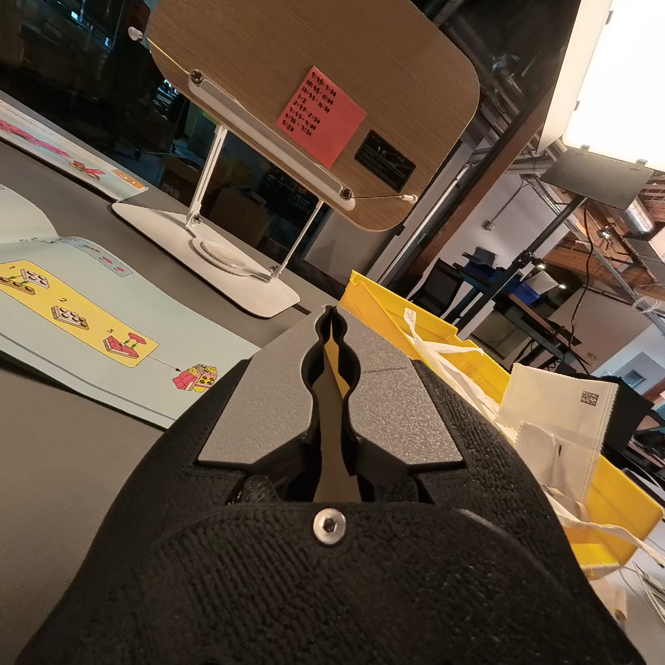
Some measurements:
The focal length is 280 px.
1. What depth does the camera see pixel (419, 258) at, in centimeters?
roughly 280.9 cm
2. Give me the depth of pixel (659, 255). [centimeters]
roughly 345.8 cm
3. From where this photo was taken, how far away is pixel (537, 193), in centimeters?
roughly 449.5 cm
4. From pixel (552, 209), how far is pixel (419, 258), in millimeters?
roughly 3465 mm
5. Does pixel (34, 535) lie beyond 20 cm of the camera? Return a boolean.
false
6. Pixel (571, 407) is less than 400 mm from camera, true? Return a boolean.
true
